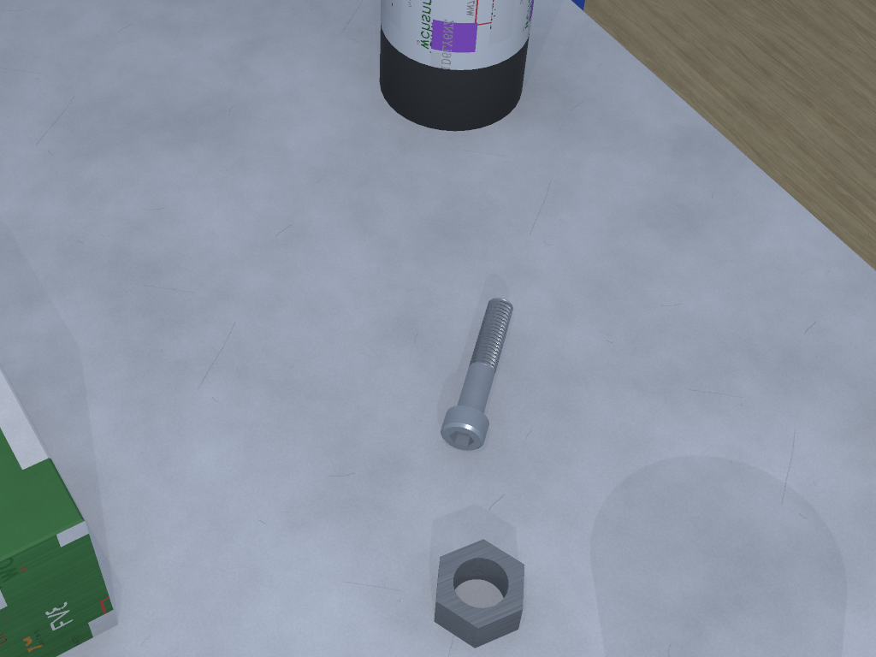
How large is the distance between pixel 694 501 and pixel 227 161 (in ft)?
0.927

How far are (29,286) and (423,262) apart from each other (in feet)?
0.589

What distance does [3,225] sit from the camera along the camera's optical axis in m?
0.601

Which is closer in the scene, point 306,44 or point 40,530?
point 40,530

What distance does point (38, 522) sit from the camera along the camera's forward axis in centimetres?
41.6

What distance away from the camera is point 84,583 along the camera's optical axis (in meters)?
0.444

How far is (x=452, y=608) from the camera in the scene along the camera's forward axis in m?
0.470

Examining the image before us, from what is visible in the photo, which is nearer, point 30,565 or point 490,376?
point 30,565

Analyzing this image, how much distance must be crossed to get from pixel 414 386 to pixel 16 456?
0.181 metres

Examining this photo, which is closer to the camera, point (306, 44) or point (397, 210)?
point (397, 210)

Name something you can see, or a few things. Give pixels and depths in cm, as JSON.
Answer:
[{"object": "nut", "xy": [488, 570], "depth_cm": 48.9}]

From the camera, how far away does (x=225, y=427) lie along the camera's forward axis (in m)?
0.535

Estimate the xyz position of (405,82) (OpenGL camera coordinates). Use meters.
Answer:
(-0.016, 0.124, -0.644)

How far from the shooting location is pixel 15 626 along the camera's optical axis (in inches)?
17.26

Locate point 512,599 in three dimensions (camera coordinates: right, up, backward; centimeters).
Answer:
(2.8, -10.0, -47.3)

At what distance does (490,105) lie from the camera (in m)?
0.651

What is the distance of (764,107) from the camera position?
2118 millimetres

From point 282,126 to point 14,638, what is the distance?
0.305 m
